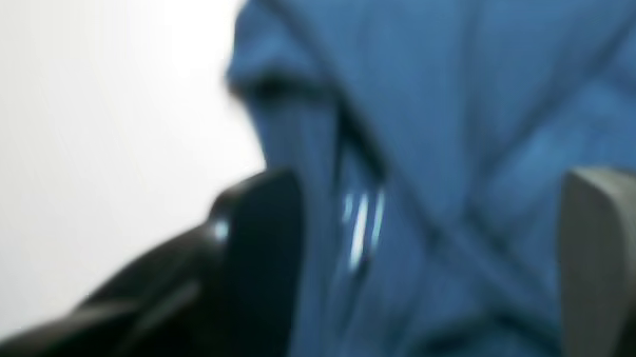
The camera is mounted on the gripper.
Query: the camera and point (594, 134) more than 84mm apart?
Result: yes
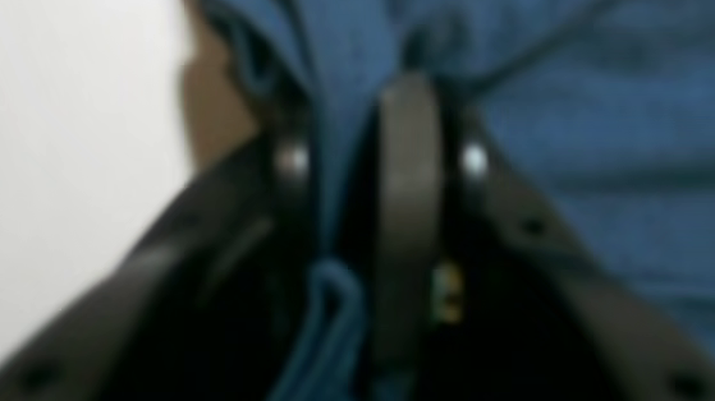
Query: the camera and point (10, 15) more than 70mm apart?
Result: yes
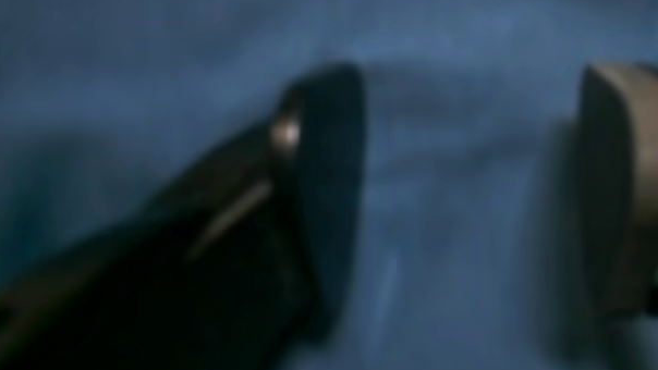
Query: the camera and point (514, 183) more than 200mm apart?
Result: no
